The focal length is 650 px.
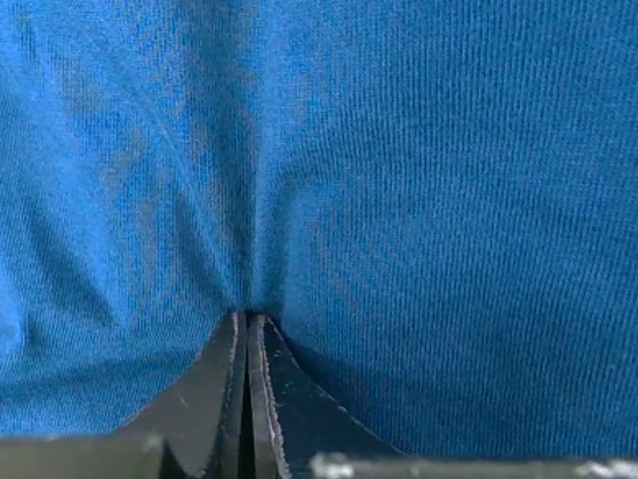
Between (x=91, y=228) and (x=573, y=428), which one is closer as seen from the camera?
(x=573, y=428)

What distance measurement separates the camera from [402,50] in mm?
107

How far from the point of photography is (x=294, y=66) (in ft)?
0.376

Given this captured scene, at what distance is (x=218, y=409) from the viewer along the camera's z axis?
0.088 m

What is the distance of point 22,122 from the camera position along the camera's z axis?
0.144 meters

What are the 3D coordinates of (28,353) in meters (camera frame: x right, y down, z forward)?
(-0.071, 0.028, 0.152)

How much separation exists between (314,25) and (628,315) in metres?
0.071

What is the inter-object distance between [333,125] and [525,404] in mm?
61

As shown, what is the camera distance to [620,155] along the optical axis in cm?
10.6

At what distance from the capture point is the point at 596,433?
0.391ft

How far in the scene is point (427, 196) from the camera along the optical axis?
0.113 metres

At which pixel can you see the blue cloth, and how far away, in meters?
(455,112), 0.108 meters

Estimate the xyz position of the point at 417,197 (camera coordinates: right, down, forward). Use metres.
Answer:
(0.017, -0.007, 0.113)

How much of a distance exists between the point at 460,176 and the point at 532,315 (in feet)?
0.089

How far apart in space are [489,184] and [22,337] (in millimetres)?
113

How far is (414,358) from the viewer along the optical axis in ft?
0.401

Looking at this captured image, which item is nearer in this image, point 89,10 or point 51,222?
point 89,10

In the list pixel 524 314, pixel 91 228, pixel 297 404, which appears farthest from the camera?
pixel 91 228
